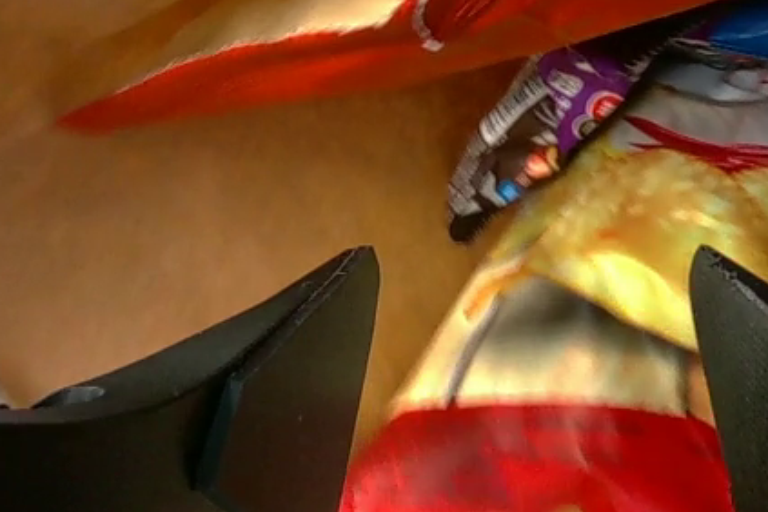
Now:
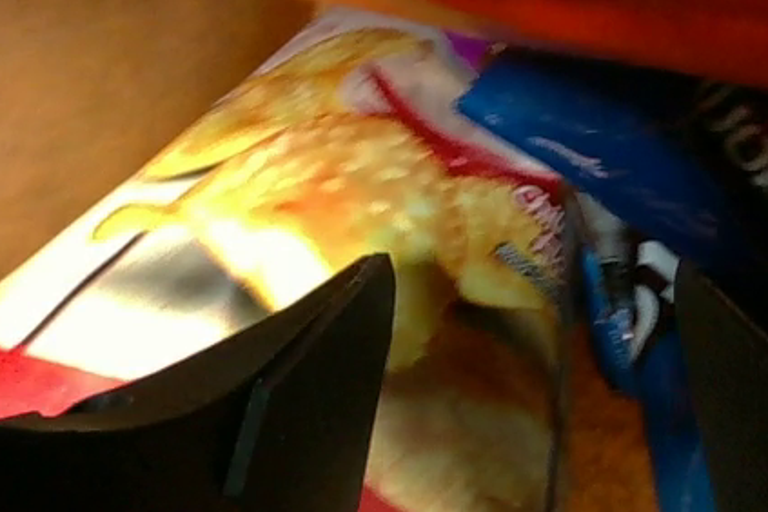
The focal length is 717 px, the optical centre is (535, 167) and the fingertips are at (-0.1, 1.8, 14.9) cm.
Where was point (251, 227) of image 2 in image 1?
[584, 261]
